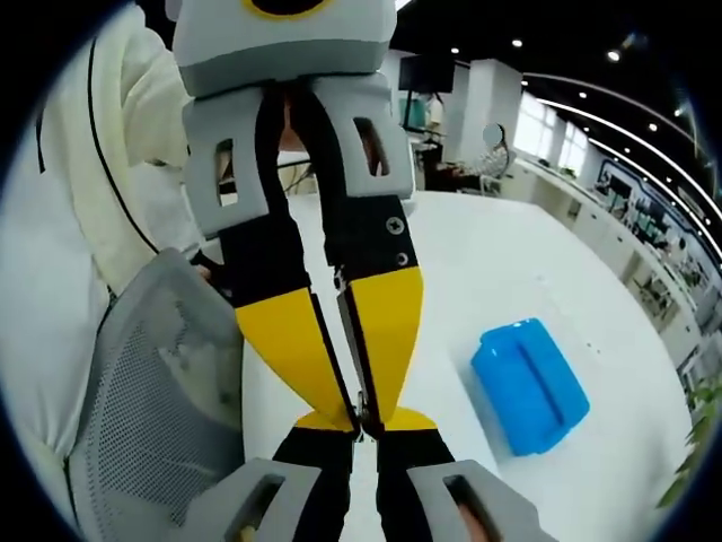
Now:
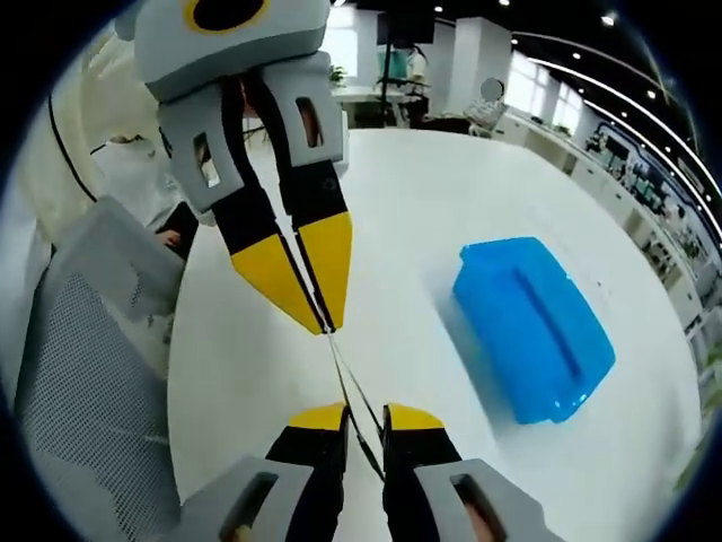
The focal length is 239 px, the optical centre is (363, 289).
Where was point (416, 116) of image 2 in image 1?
[431, 164]
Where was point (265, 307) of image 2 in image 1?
hidden
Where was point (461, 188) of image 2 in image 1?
[480, 264]
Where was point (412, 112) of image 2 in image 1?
[427, 159]
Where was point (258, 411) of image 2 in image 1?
hidden
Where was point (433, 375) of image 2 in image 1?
[457, 426]
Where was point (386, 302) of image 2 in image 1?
[424, 373]
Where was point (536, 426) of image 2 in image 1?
[527, 460]
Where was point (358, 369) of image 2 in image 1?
hidden
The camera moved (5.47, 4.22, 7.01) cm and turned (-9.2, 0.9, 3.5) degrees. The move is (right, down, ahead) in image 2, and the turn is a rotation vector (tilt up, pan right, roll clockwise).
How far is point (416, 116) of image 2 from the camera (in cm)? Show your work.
In image 1: (431, 164)
Lens distortion: too large to triangulate
Depth by eye: about 192.4 cm
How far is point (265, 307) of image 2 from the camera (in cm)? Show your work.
In image 1: hidden, so can't triangulate
Depth by eye: about 20.9 cm
